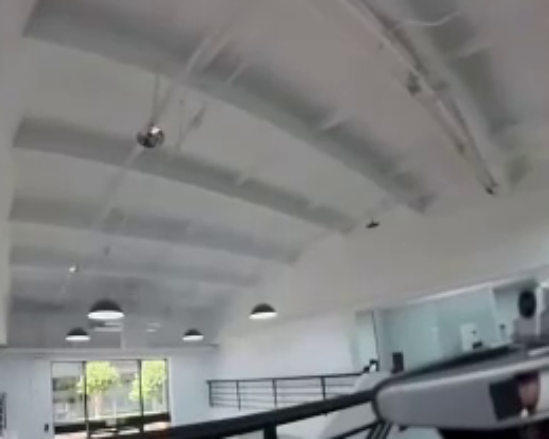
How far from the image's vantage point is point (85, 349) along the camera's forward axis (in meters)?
5.339

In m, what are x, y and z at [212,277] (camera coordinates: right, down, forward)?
(-1.285, 1.180, 6.532)

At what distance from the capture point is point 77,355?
520.5cm

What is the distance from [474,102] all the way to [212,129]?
2706mm

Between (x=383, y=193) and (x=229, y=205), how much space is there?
249.6 centimetres

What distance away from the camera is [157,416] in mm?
5235

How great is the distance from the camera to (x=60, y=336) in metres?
5.349

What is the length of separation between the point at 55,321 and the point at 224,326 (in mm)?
3785

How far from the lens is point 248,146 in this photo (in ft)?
13.048

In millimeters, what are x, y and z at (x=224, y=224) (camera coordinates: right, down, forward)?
(-849, 75, 5603)

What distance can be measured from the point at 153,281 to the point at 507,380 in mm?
7152

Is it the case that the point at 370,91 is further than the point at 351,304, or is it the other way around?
the point at 351,304

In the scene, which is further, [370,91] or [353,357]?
[353,357]

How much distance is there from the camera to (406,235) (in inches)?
225.68

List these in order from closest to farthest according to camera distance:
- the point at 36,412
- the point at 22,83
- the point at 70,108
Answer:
the point at 22,83
the point at 70,108
the point at 36,412

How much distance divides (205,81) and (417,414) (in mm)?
3013

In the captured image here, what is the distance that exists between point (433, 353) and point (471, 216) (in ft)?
9.838

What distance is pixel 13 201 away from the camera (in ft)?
12.180

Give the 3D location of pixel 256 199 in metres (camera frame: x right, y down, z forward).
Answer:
(-0.256, -0.296, 4.810)

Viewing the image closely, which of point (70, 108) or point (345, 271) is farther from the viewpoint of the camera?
point (345, 271)

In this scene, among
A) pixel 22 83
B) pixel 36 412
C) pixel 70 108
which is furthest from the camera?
pixel 36 412

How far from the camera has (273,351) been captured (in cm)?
645.1

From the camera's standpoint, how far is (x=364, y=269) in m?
6.013
